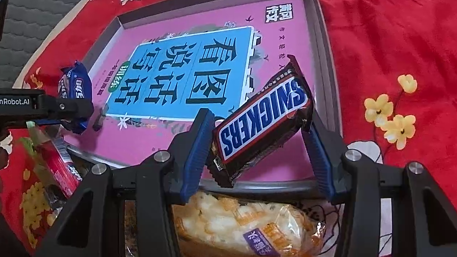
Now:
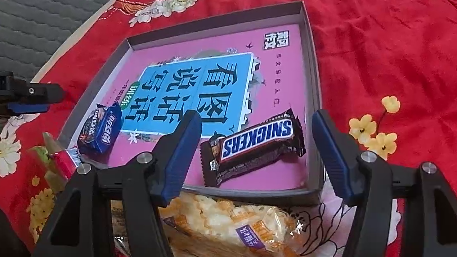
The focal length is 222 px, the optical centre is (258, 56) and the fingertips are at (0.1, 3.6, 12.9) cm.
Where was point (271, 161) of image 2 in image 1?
[277, 147]
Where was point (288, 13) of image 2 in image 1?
out of view
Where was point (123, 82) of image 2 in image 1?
[113, 62]
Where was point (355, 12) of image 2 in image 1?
out of view
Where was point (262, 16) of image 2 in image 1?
out of view
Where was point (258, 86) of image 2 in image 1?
[259, 62]
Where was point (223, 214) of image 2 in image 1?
[227, 215]
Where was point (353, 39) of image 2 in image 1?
[363, 13]
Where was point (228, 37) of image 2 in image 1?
[225, 11]
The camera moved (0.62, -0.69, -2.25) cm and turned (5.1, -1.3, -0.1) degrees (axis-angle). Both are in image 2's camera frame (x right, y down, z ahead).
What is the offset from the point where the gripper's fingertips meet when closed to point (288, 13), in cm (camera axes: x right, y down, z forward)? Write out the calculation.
Match in image 1: out of view, so can't triangulate
Estimated depth ~ 28.3 cm
Right of the camera = (x - centre x) * depth / focal length = (288 - 258) * 28.3 / 222 = 3.8 cm
Down from the camera = (y - centre y) * depth / focal length = (13 - 56) * 28.3 / 222 = -5.5 cm
Offset = (right, down, depth) - fingertips = (3.8, -5.5, 28.3) - (0.1, 3.6, 12.9) = (3.7, -9.1, 15.4) cm
Between the fingers? no
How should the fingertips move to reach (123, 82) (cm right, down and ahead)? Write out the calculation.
Match in image 1: (113, 62)
Lens distortion: too large to triangulate
Estimated depth ~ 28.7 cm
Right of the camera ~ -20.2 cm
Down from the camera ~ 4.0 cm
Offset = (right, down, depth) - fingertips = (-20.2, 4.0, 28.7) - (0.1, 3.6, 12.9) = (-20.3, 0.4, 15.8) cm
Between the fingers? no
